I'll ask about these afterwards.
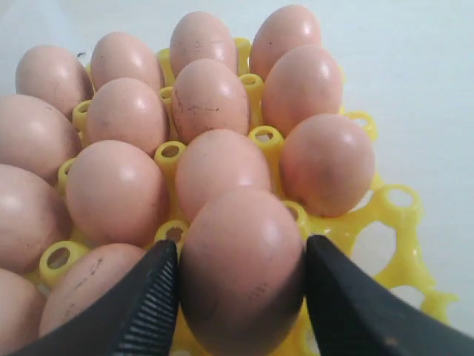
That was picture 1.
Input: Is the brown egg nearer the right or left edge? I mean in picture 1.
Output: Right
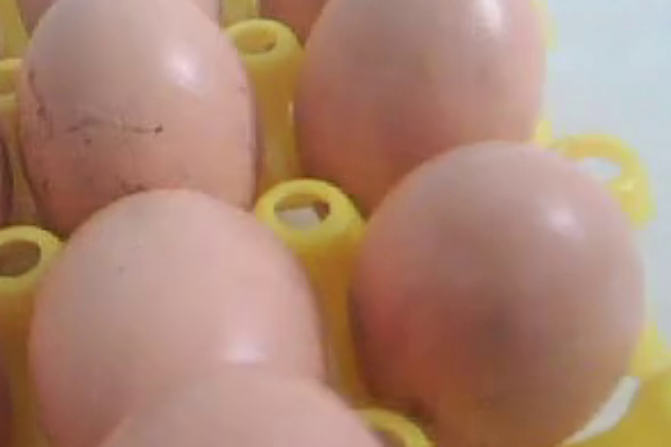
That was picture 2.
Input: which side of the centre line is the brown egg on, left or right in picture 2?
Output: Right
